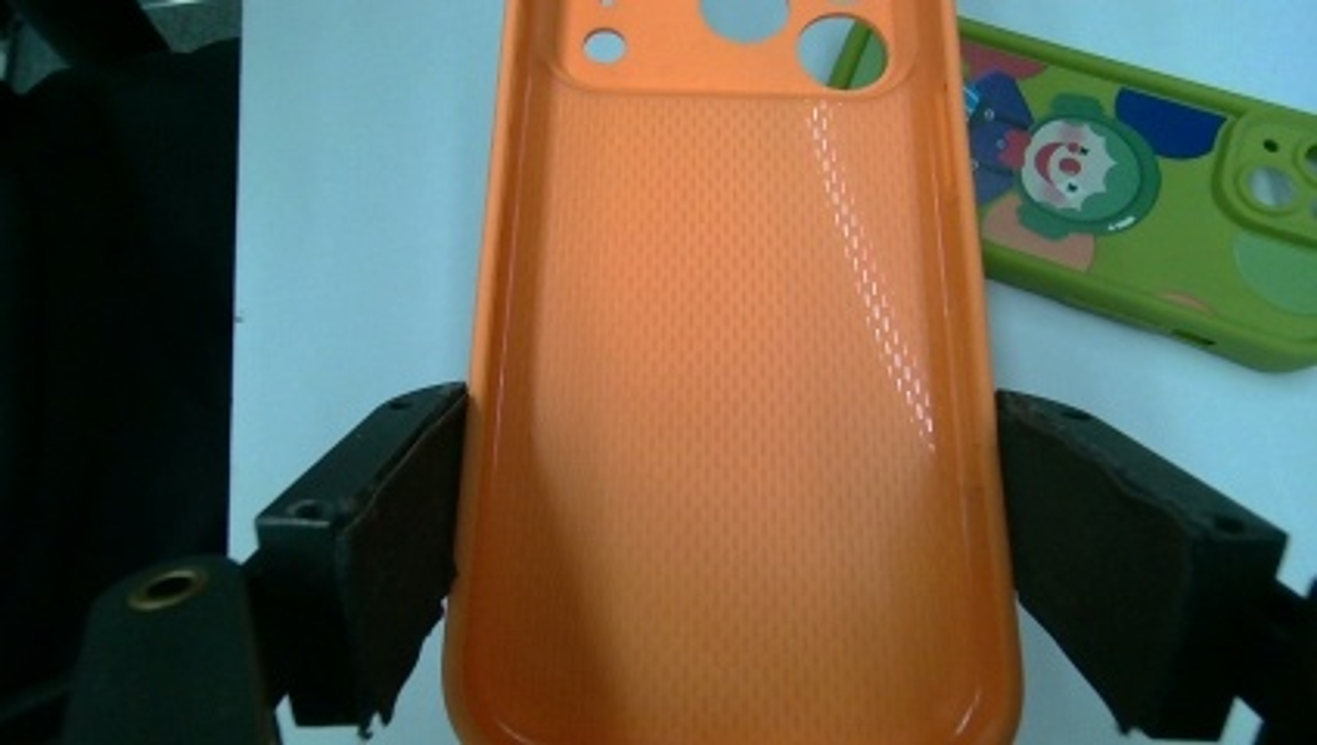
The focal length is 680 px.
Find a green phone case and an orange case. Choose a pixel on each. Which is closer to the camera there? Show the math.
Green phone case: pixel (1144, 172), depth ≈ 18.8 cm
Orange case: pixel (734, 572), depth ≈ 8.6 cm
Depths: 8.6 < 18.8
Answer: orange case
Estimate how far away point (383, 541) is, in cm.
6.3
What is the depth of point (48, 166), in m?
0.267
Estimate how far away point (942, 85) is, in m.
0.101
